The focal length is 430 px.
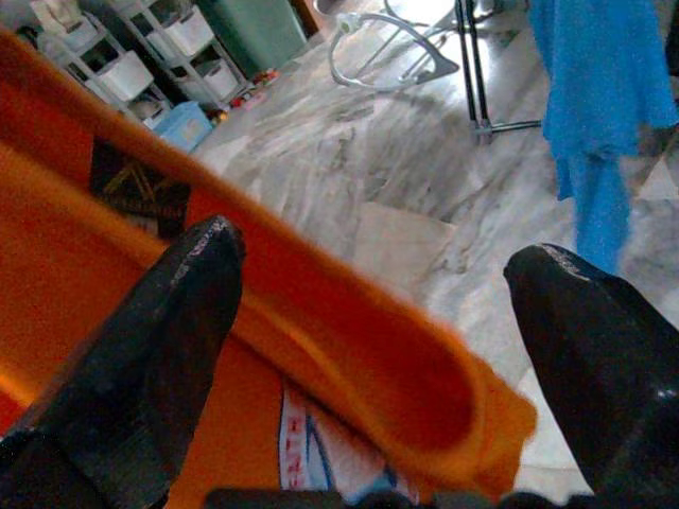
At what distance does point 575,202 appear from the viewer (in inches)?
25.74

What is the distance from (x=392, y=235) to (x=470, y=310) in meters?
0.325

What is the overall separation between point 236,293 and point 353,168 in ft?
4.474

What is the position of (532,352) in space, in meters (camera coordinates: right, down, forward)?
(0.040, 0.021, 0.089)

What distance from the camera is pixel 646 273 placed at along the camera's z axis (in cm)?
78.4

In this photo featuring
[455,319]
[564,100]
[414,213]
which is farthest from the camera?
[414,213]

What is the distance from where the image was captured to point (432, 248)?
103.9 cm

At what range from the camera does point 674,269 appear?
766 mm

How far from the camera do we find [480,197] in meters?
1.073

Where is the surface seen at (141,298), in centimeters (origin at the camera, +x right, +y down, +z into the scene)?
(-3.1, 0.8, 6.7)

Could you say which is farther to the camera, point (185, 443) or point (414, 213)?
point (414, 213)

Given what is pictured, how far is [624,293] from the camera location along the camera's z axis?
7.2cm

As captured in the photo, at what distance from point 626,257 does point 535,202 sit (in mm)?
230

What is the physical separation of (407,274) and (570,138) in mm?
511

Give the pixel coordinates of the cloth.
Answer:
[350,338]

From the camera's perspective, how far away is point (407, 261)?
3.451 feet

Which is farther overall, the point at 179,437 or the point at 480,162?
the point at 480,162

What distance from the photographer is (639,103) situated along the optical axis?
57.2cm
